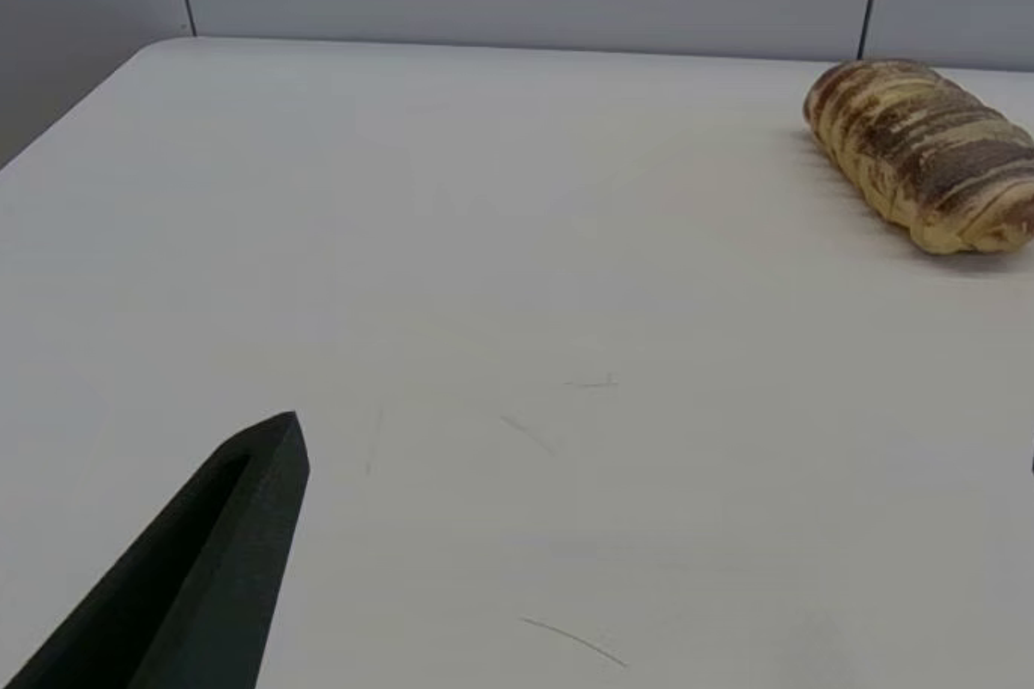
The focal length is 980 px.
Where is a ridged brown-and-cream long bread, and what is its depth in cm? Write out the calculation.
Pixel: (948, 169)
Edges: (882, 214), (976, 98)
Apparent span = √((976 - 882)² + (214 - 98)²) = 149 px
Physical span ≈ 6.5 cm
Distance from the camera = focal length × physical span / apparent span = 980 × 6.5 / 149 = 42.8 cm
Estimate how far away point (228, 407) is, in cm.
31.7
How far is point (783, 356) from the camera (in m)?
0.349
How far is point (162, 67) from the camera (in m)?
0.545
